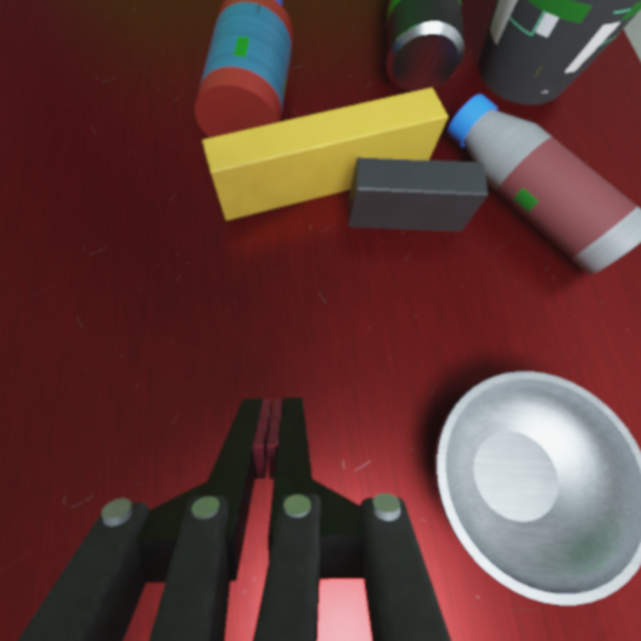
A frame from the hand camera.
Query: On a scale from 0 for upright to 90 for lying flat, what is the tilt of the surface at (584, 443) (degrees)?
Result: 53°
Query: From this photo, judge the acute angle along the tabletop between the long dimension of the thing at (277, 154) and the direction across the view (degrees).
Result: 18°
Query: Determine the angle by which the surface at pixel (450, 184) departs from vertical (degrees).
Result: 89°
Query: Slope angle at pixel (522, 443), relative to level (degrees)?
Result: 0°
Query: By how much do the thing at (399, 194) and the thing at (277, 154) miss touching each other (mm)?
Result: 6 millimeters
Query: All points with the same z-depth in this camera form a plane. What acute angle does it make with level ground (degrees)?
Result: 19°
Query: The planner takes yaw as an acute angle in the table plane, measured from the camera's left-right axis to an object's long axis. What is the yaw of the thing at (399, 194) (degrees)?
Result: 2°
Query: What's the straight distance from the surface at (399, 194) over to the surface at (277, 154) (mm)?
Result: 74 millimeters
